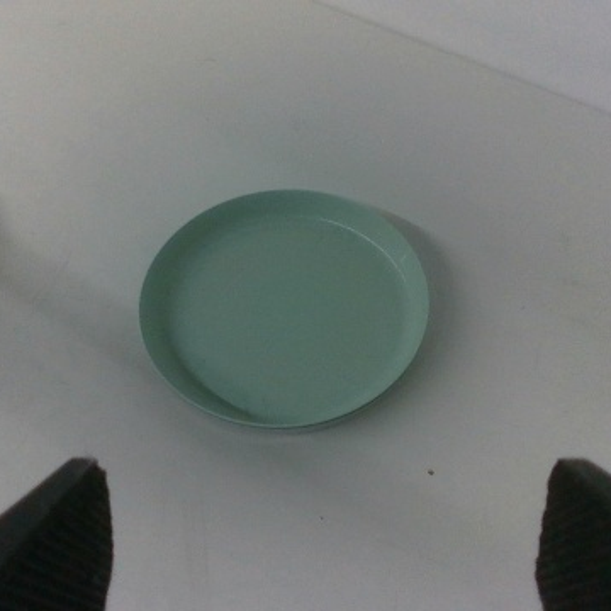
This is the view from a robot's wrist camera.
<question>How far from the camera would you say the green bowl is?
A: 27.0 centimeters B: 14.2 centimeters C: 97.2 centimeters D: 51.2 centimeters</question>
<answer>D</answer>
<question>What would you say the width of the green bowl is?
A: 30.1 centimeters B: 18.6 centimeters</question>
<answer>B</answer>
